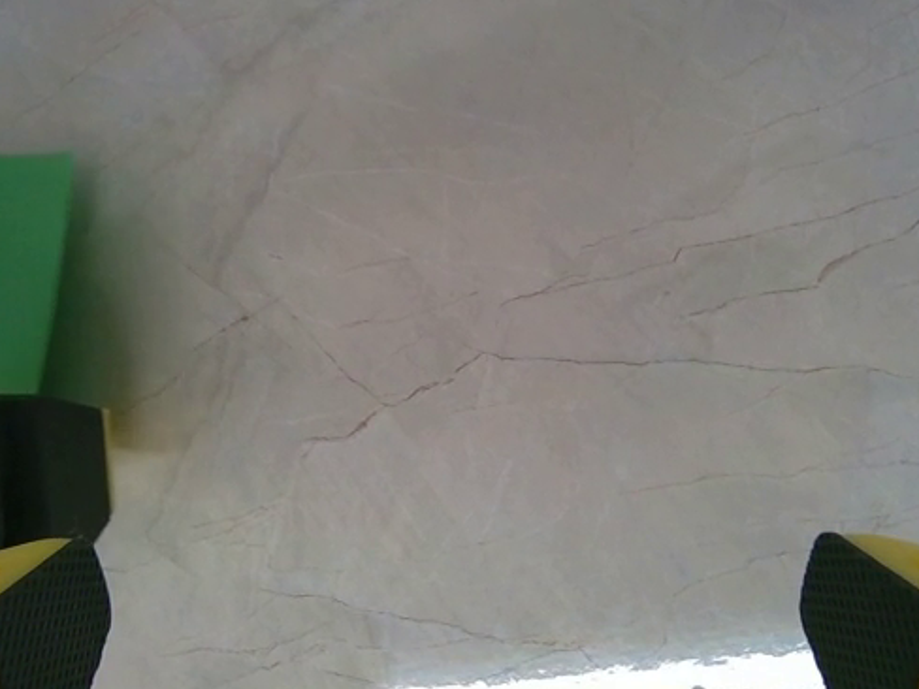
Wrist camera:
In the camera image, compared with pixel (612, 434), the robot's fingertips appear lower.
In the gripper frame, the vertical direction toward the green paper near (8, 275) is down.
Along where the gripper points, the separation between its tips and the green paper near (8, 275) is 184 millimeters.
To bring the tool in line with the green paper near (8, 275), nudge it left.
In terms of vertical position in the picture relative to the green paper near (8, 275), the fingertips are further down.
